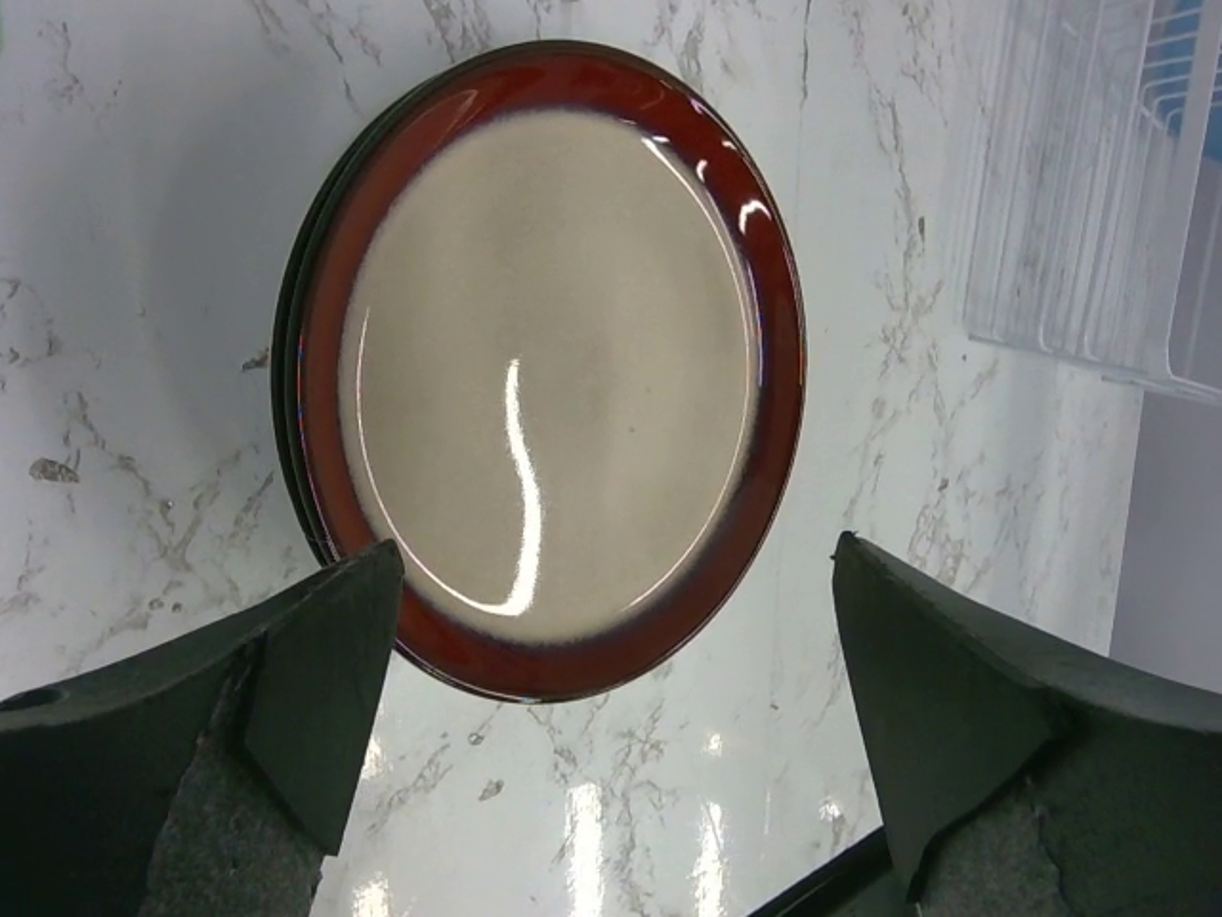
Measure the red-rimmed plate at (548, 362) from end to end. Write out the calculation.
Physical span ~ 19.4 cm
Endpoints: (529, 45), (557, 698)
Span in pixels = sqrt((557 - 529)**2 + (698 - 45)**2) = 654 px
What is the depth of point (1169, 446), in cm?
73.1
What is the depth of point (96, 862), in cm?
6.6
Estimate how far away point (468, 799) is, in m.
0.29
